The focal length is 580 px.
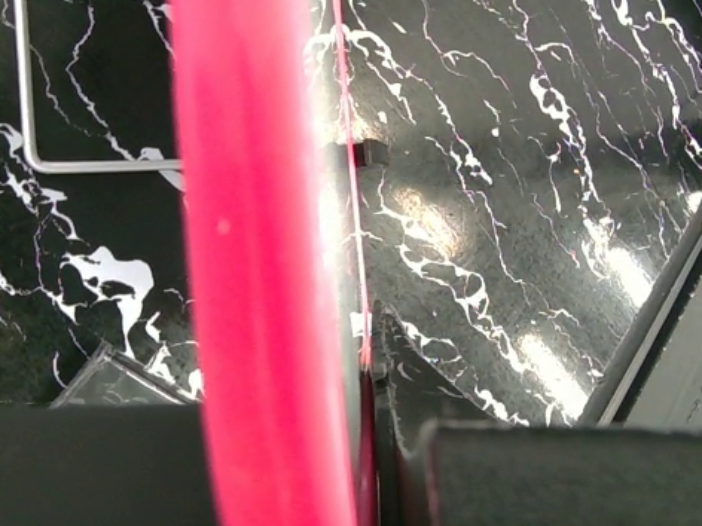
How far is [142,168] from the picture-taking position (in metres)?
0.275

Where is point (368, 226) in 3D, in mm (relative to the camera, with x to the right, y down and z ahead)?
(10, -21, 336)

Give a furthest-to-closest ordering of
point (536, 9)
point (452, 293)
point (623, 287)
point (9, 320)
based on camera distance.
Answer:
point (623, 287) > point (536, 9) > point (452, 293) > point (9, 320)

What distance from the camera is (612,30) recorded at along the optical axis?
45.5 cm

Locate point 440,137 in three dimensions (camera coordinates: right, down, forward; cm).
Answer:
(5.7, -8.0, 36.5)

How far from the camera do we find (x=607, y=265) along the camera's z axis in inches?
17.42

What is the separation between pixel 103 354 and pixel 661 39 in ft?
1.657

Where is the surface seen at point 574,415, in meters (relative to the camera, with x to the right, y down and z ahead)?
(0.163, 0.111, 0.419)

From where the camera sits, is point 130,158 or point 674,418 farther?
point 674,418

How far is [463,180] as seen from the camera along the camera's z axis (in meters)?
0.373

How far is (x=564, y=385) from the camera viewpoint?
41.4cm

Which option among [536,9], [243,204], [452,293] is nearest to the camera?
[243,204]

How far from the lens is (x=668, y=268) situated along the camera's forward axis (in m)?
0.483

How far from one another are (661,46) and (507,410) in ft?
1.143

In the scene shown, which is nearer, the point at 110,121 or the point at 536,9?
the point at 110,121

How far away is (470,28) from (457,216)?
0.420ft

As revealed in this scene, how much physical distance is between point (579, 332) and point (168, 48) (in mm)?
333

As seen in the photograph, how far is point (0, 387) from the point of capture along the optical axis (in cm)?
24.5

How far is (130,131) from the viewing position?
273 mm

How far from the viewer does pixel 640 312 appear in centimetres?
46.1

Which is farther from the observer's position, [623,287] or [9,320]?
[623,287]

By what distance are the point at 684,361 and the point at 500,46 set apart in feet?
1.016

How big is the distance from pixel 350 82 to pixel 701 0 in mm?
410
